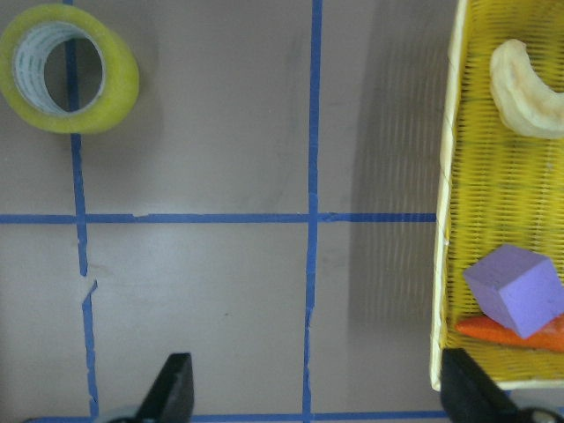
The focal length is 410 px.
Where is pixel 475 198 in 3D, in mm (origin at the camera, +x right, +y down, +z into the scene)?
(204, -15, 434)

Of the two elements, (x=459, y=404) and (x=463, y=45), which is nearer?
(x=459, y=404)

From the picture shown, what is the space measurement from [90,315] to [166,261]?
0.107m

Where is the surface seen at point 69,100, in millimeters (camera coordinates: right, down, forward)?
(-216, -113, 412)

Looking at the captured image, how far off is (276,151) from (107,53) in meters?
0.179

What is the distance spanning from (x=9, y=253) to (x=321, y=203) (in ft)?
1.113

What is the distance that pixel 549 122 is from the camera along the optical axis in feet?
1.255

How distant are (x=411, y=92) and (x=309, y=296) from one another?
0.243m

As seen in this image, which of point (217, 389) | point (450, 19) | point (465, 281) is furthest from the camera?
point (217, 389)

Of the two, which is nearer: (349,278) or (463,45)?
(463,45)

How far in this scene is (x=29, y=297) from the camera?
447mm

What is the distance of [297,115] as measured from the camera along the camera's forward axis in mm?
421

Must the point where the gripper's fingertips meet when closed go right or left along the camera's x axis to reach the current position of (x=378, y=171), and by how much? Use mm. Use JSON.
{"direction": "right", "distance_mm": 89}

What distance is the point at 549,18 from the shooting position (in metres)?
0.398

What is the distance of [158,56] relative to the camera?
1.337 feet

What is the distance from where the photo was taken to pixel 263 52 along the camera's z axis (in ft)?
1.342

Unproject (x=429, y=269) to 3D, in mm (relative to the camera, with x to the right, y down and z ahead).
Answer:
(163, 63, 456)

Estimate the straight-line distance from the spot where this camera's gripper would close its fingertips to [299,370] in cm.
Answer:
33.5

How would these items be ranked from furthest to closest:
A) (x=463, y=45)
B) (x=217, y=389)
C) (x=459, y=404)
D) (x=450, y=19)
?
1. (x=217, y=389)
2. (x=450, y=19)
3. (x=463, y=45)
4. (x=459, y=404)

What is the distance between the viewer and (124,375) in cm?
46.6

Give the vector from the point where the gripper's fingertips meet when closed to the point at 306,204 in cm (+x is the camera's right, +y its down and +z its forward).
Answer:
(1.3, -6.7, 27.7)

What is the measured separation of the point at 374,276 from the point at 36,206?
0.371 metres

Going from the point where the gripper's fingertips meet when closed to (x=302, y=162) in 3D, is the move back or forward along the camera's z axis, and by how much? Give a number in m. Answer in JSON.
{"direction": "forward", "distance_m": 0.270}

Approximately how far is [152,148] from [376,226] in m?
0.251

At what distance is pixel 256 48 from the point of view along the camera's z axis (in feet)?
1.340

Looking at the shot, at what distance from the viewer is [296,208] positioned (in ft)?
1.438
